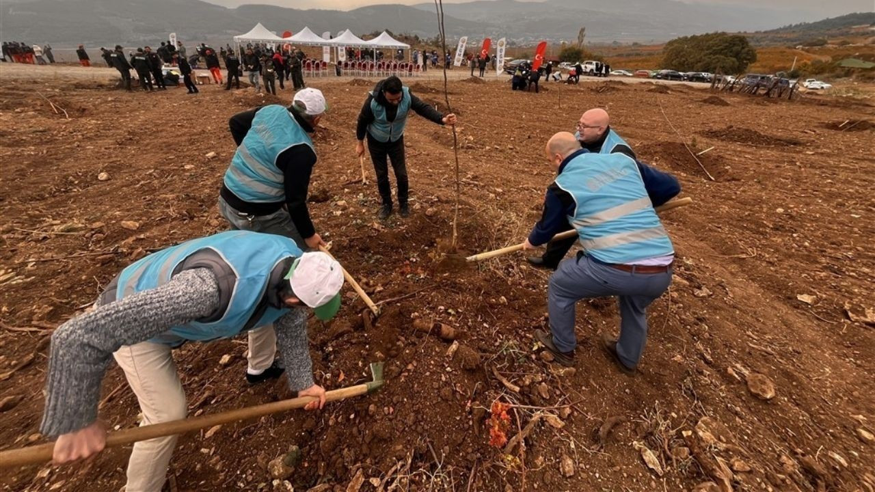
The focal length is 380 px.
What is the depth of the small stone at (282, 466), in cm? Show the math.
Opposite edges: (269, 474), (292, 462)
True size ≈ 14.9 cm
Size in the image = √((292 - 269)² + (474 - 462)²) = 26 px
Distance = focal length × true size / size in the image = 380 × 14.9 / 26 = 217.8 cm
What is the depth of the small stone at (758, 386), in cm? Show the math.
Opposite edges: (746, 376), (775, 396)
True size ≈ 25.5 cm
Size in the image = √((775 - 746)² + (396 - 376)²) = 35 px
Distance = focal length × true size / size in the image = 380 × 25.5 / 35 = 276.9 cm
